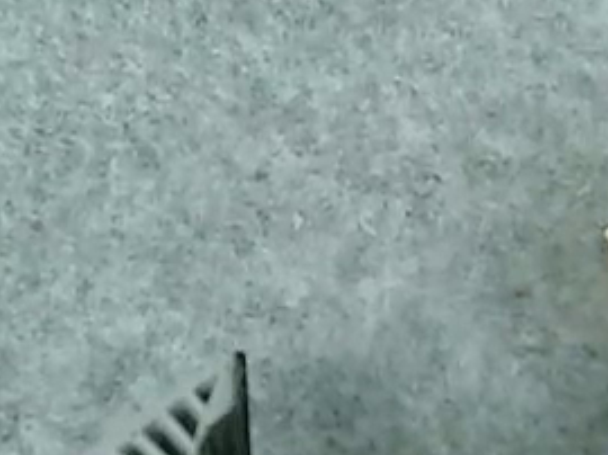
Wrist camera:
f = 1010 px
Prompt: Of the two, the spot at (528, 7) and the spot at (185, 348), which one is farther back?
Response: In terms of distance to the camera, between the spot at (528, 7) and the spot at (185, 348) the larger belongs to the spot at (528, 7).

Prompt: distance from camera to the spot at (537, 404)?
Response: The distance from the camera to the spot at (537, 404) is 18.0 centimetres.

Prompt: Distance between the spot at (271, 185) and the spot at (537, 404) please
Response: Taking depth into account, the spot at (271, 185) and the spot at (537, 404) are 6.2 centimetres apart.

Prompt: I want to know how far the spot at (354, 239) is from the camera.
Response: Along the camera's viewing axis, the spot at (354, 239) is 18.2 centimetres out.

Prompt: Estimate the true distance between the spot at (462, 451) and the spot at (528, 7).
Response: The distance of the spot at (462, 451) from the spot at (528, 7) is about 8.9 centimetres.

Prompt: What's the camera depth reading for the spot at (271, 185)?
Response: The camera is separated from the spot at (271, 185) by 18.2 centimetres.

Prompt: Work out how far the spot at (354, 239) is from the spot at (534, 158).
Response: The 3D distance between the spot at (354, 239) and the spot at (534, 158) comes to 4.0 centimetres.

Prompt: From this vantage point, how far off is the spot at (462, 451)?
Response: The range from the camera to the spot at (462, 451) is 17.5 centimetres.

